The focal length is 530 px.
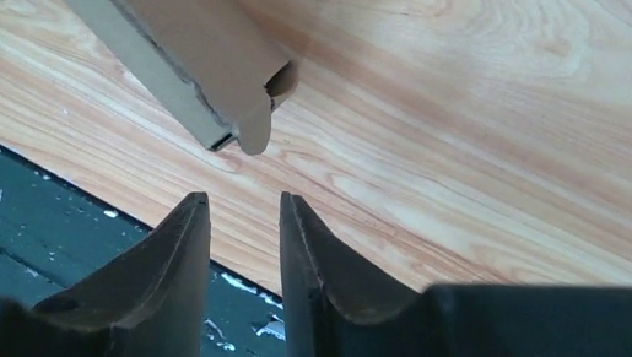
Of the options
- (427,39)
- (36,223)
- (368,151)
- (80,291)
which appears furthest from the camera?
(36,223)

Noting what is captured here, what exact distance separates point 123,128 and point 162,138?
22 mm

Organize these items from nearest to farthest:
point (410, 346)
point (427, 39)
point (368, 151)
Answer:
point (410, 346)
point (427, 39)
point (368, 151)

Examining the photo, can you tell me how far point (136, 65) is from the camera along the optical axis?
15.9 cm

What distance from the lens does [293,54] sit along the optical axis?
0.237 metres

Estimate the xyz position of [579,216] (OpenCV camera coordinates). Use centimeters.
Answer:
(11.5, 1.6, 25.0)

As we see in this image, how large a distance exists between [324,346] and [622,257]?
0.762ft

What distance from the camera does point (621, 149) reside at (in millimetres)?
237

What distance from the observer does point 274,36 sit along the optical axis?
23.5cm

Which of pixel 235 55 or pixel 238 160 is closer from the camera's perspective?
pixel 235 55

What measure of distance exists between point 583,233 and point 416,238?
7.1 cm

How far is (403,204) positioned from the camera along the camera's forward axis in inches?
10.17

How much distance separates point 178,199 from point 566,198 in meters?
0.183

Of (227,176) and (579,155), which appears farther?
(227,176)

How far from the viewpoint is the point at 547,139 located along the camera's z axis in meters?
0.239

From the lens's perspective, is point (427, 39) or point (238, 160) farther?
point (238, 160)

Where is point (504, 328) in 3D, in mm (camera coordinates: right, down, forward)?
(11, 9, 35)

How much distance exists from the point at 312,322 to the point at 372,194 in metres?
0.186

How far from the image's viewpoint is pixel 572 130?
0.236 meters

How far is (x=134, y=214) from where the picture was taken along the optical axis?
28.0cm

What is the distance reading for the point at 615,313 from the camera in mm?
36

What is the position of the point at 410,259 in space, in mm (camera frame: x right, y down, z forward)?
(45, 39, 269)

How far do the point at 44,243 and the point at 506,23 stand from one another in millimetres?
267
